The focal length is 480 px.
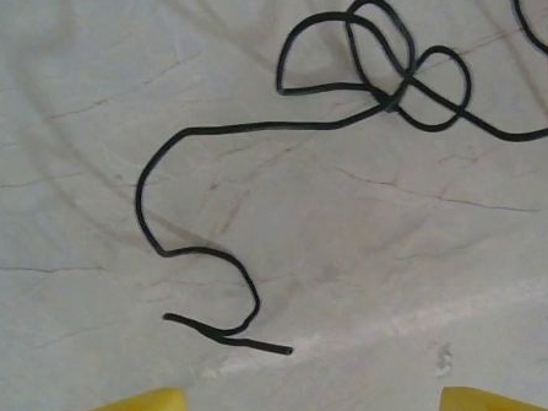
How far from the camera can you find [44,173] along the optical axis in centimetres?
13.1

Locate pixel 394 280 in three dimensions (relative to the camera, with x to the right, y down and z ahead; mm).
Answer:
(35, 22, 138)

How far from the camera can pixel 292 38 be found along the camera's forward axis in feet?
0.41

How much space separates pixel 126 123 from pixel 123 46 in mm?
19

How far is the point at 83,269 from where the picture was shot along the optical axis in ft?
0.45

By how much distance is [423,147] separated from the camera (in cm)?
13.1

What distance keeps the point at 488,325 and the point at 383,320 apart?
3.3 cm

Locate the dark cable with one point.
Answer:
(390,95)

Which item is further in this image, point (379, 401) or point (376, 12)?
point (379, 401)

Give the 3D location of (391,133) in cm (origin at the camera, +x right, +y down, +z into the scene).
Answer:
(3.2, -2.0, 13.1)

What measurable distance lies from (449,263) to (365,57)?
6.3cm

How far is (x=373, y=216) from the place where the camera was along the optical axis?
135 mm

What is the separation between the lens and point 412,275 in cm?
13.8

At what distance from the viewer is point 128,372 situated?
0.14 m

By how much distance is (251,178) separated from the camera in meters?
0.13

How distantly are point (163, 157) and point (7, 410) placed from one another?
0.293ft
